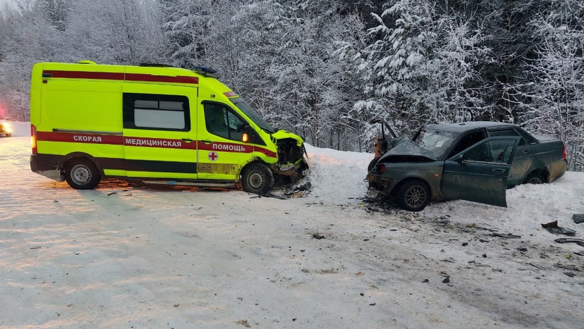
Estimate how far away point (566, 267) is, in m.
4.906
